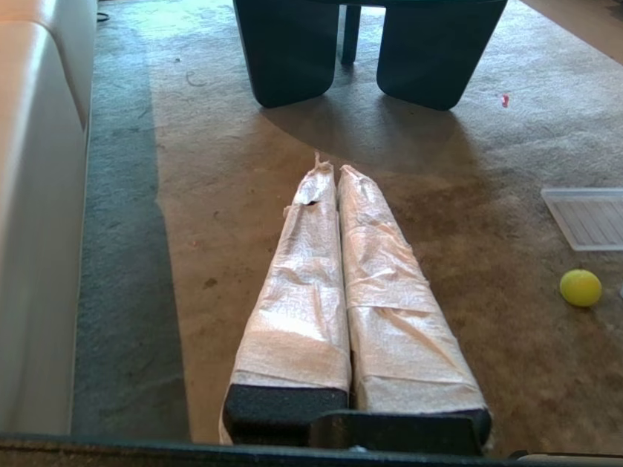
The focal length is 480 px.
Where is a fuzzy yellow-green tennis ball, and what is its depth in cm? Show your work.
Position in the image: (581, 287)
Edge pixels: (580, 269), (580, 306)
Apparent span = 306 − 269 = 37 px
Real span ≈ 6.6 cm
Distance = focal length × real span ÷ apparent span = 480 × 6.6 ÷ 37 = 85.6 cm
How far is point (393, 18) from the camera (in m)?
1.241
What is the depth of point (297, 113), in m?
1.339
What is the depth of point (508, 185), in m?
1.125
